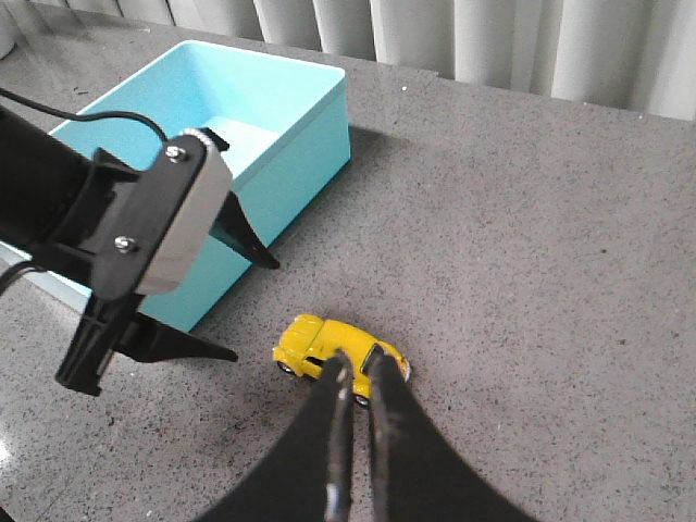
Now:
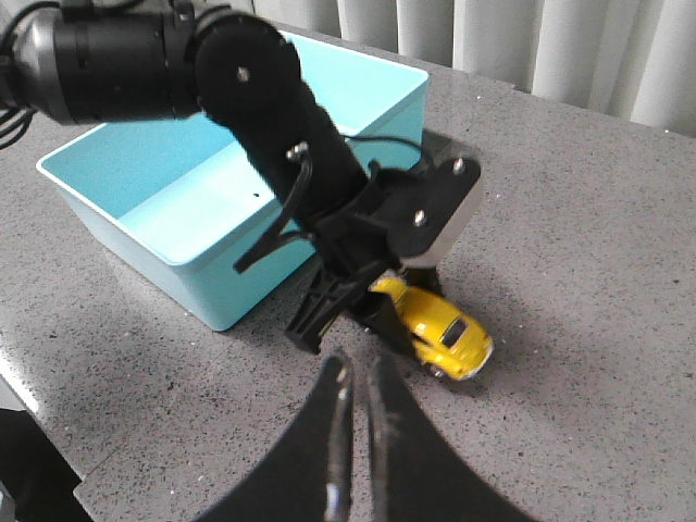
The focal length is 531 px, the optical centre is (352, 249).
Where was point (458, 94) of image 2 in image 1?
[384, 87]
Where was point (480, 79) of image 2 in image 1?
[404, 70]
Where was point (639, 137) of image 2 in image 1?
[560, 112]
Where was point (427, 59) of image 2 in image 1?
[352, 54]
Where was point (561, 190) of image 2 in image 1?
[490, 173]
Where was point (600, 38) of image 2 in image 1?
[513, 19]
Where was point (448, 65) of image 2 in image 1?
[372, 59]
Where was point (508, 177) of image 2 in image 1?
[438, 166]
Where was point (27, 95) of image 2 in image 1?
moved
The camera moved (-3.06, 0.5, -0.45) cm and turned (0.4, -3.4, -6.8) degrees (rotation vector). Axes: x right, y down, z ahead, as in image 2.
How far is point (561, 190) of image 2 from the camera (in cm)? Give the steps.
Match in image 1: (490, 173)
Lens distortion: small
Corrected for the turn = (490, 173) rotated by (-0.4, 3.4, 6.8) degrees = (532, 194)
Parallax in x = 532 - 561 = -29 px
Pixels from centre = 532 - 352 = 180 px
Depth = (focal length * move right - pixels from centre * move ahead) / parallax = (531 * (-3.06) - 180 * (-0.45)) / (-29) = (-1624.86 - (-81)) / (-29) = -1543.86 / (-29) = 53.2 cm
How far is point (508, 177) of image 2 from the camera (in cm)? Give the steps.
Match in image 1: (438, 166)
Lens distortion: small
Corrected for the turn = (438, 166) rotated by (-0.4, 3.4, 6.8) degrees = (480, 182)
Parallax in x = 480 - 508 = -28 px
Pixels from centre = 480 - 352 = 128 px
Depth = (focal length * move right - pixels from centre * move ahead) / parallax = (531 * (-3.06) - 128 * (-0.45)) / (-28) = (-1624.86 - (-57.6)) / (-28) = -1567.26 / (-28) = 56.0 cm
